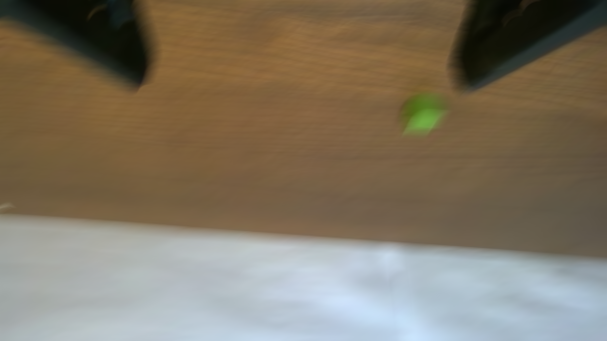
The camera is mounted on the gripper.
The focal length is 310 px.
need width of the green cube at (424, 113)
3.7 centimetres
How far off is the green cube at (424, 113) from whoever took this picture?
31.0 centimetres
